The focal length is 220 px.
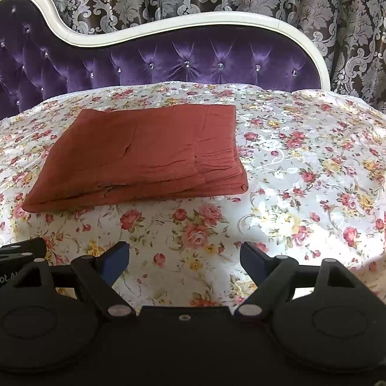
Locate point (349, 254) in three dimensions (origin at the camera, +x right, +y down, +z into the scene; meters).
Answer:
(0.177, 0.069, 0.198)

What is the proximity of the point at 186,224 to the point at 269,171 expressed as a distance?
0.136 meters

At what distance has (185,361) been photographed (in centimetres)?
3.9

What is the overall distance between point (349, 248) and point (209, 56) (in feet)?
1.742

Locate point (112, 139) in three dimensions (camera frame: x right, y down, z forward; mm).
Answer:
(-121, -82, 314)

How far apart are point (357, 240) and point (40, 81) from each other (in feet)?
2.915

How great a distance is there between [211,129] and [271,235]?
0.161m

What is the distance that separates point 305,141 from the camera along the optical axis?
0.334 metres

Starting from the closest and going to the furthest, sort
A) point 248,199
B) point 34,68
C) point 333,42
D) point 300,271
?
point 300,271
point 248,199
point 333,42
point 34,68

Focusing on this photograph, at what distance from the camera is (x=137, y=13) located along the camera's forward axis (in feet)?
1.553

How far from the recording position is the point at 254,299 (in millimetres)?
61

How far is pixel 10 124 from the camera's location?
49.0 centimetres

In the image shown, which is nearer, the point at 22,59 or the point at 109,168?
the point at 109,168

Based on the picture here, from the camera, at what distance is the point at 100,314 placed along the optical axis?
0.053 metres

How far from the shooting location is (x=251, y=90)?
1.642ft

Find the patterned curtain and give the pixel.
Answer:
[376,44]

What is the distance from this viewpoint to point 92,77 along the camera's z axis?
56.6 centimetres

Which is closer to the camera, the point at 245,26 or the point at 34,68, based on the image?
the point at 245,26
